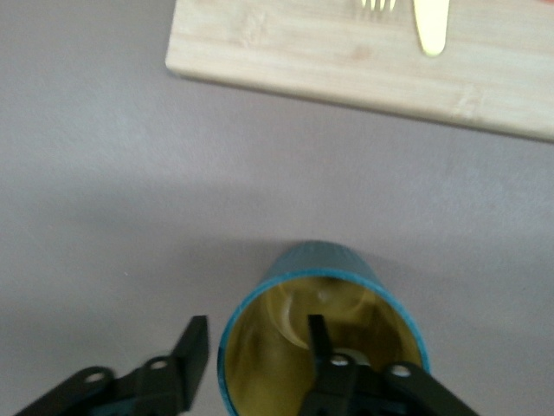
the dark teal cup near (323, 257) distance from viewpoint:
171 mm
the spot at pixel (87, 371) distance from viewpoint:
107 mm
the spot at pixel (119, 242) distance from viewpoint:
239 mm
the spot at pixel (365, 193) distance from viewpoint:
218 mm
